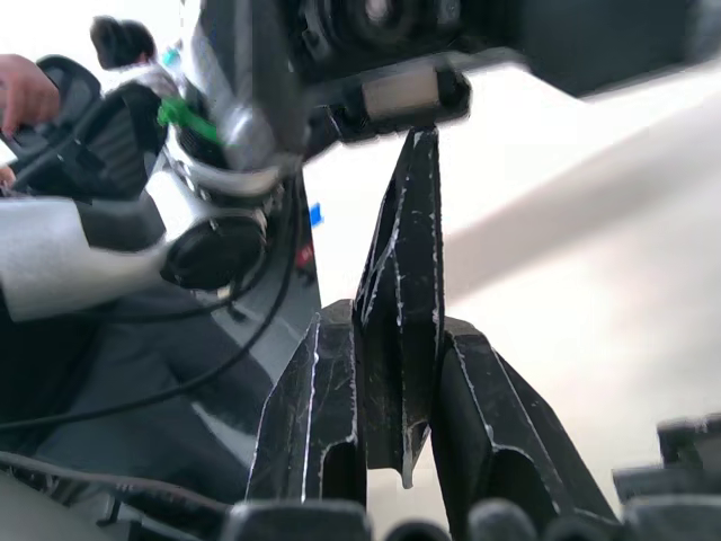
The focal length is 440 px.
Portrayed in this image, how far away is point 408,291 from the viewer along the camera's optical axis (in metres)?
0.071

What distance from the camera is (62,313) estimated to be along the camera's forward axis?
0.261 meters

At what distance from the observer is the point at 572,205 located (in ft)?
0.990

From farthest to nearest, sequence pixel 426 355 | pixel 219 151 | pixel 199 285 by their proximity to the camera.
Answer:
pixel 199 285
pixel 219 151
pixel 426 355

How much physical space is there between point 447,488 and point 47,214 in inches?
10.56

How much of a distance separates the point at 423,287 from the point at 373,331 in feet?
0.041

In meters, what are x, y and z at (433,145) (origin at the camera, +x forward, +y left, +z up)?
(0.081, -0.013, 0.023)

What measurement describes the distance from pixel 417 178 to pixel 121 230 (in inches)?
9.43

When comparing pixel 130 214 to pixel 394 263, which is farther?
pixel 130 214

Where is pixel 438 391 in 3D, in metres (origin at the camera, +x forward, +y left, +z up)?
(0.074, -0.013, -0.020)

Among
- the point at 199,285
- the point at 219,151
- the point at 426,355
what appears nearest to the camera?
the point at 426,355

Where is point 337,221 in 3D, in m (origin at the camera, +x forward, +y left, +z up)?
(0.469, 0.026, 0.052)

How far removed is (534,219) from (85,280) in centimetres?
29.3

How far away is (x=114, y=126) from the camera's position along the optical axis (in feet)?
3.318

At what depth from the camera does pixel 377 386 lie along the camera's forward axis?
7.8 centimetres

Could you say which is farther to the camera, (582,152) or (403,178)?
(582,152)

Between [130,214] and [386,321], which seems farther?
[130,214]

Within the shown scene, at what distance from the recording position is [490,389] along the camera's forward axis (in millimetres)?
64

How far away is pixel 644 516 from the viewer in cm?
5.0

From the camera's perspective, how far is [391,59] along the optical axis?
10.6 centimetres

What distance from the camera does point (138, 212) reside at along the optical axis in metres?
0.268

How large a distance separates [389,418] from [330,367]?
20mm

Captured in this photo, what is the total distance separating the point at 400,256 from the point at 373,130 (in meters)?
0.060
